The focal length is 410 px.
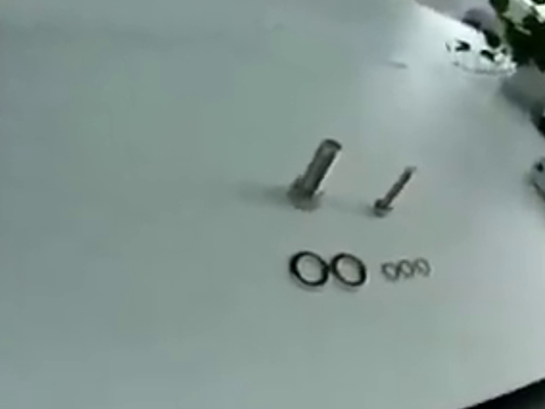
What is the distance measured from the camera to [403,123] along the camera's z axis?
0.553 meters

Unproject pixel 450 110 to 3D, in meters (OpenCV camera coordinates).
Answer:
(0.308, -0.173, 0.658)

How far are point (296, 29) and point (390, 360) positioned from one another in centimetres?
55.7

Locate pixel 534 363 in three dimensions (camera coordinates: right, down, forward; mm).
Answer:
(271, 162, 335)

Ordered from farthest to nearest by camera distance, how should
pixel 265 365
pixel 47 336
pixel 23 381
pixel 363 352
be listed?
pixel 363 352 > pixel 265 365 > pixel 47 336 > pixel 23 381

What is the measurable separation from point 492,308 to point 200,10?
0.587 metres

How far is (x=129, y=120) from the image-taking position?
380 millimetres

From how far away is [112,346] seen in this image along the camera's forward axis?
238mm

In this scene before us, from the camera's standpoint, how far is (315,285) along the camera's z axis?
0.319 metres

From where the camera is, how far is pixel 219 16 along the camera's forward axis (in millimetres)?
596

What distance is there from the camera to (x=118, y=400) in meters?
0.217

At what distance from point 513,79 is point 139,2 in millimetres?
901

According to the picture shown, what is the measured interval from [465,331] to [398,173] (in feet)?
0.664

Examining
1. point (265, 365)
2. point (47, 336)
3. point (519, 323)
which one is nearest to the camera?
point (47, 336)

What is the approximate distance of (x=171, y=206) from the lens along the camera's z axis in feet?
1.073

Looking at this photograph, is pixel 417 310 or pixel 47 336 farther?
pixel 417 310

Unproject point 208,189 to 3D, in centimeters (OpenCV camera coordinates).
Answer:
(-5.6, -1.4, 35.2)

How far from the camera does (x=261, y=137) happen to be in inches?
16.68

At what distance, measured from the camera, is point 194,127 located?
15.75 inches

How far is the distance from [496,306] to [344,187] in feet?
0.678

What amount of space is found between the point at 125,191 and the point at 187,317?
0.399 ft

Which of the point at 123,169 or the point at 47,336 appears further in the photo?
the point at 123,169

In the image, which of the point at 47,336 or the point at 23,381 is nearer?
the point at 23,381
